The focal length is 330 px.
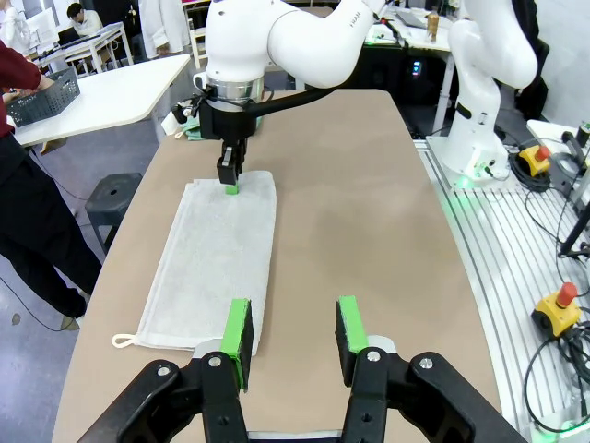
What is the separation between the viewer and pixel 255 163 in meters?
0.68

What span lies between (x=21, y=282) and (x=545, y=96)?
4528 mm

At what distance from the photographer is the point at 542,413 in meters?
0.41

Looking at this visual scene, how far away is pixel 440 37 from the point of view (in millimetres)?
1731

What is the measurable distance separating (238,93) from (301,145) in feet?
0.94

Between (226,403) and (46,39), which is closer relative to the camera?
(226,403)

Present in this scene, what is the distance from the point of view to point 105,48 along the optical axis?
3.28 metres

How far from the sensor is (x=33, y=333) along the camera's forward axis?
1.33 meters

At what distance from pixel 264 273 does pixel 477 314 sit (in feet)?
1.05

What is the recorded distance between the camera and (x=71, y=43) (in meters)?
2.85

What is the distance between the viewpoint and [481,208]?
0.75m

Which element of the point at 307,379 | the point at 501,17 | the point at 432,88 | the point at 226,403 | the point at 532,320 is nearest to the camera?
the point at 226,403

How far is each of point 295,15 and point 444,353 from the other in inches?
19.17

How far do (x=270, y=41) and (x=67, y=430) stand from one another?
602mm

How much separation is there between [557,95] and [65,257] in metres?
3.81

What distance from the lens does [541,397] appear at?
1.413ft

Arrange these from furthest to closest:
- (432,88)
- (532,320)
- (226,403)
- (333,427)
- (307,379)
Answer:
(432,88), (532,320), (307,379), (333,427), (226,403)

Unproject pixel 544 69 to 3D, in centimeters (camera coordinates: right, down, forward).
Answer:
(247.5, -155.6, 237.9)

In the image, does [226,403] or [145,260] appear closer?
[226,403]

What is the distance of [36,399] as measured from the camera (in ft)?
3.58

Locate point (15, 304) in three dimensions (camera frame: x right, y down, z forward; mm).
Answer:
(-1645, 453, 1444)

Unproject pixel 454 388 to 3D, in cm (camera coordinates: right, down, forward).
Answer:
(4.9, 4.9, 8.6)

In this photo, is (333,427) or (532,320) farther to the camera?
(532,320)
